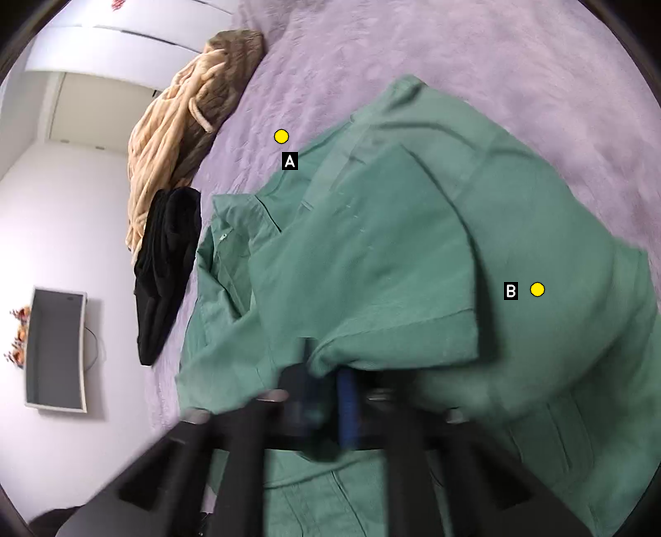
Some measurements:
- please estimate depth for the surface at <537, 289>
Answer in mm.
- approx. 77 mm
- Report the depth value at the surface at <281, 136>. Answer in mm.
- approx. 256 mm
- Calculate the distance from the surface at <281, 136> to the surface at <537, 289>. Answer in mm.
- approx. 283 mm
